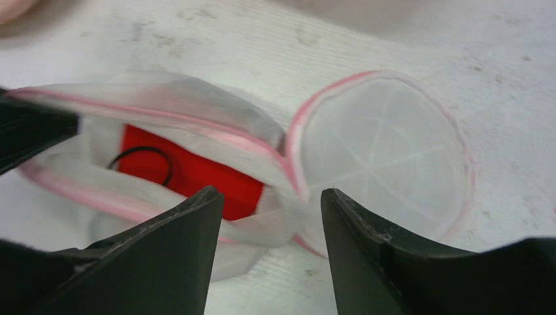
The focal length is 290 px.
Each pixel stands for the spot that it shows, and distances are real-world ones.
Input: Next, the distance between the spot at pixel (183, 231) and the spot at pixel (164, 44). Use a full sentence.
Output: As the crow flies, the spot at pixel (183, 231) to the spot at pixel (164, 44) is 26.0 centimeters.
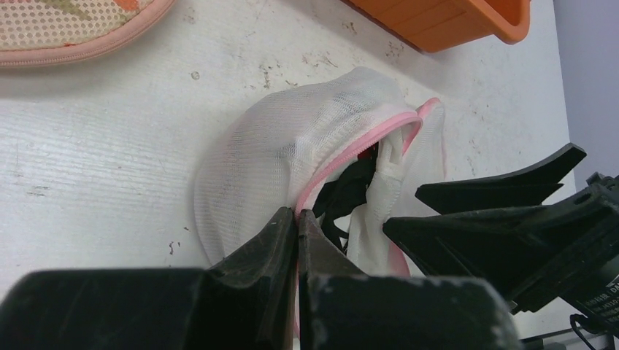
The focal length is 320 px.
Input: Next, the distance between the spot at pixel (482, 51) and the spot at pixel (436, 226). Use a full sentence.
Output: As the crow flies, the spot at pixel (482, 51) to the spot at pixel (436, 226) is 42.6 centimeters.
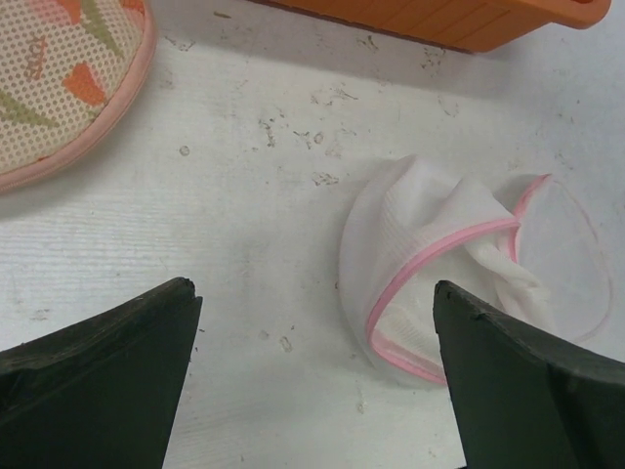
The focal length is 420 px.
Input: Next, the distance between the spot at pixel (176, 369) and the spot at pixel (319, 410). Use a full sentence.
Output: As the crow flies, the spot at pixel (176, 369) to the spot at pixel (319, 410) is 18.1 centimeters.
